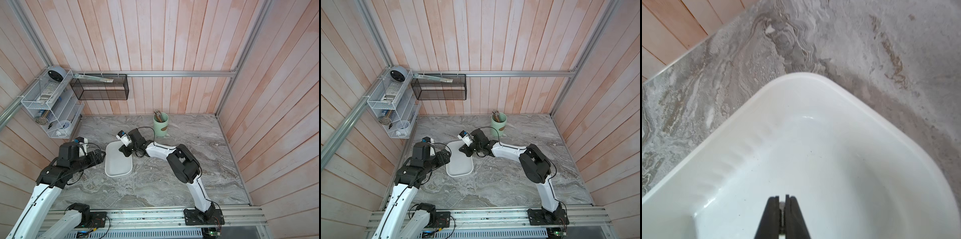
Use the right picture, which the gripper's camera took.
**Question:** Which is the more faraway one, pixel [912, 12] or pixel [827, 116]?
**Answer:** pixel [912, 12]

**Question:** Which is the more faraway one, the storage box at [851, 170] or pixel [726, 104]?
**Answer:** pixel [726, 104]

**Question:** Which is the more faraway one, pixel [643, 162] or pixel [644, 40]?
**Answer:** pixel [644, 40]

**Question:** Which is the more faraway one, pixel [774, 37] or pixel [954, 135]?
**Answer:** pixel [774, 37]

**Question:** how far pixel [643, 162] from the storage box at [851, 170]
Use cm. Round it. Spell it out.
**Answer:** thirty-one centimetres

